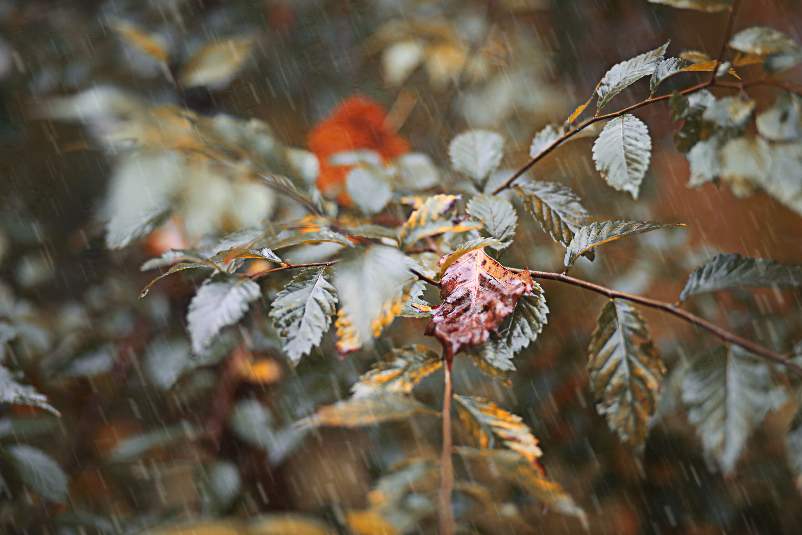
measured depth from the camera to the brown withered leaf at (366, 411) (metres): 0.18
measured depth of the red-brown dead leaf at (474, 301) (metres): 0.19
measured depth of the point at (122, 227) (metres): 0.27
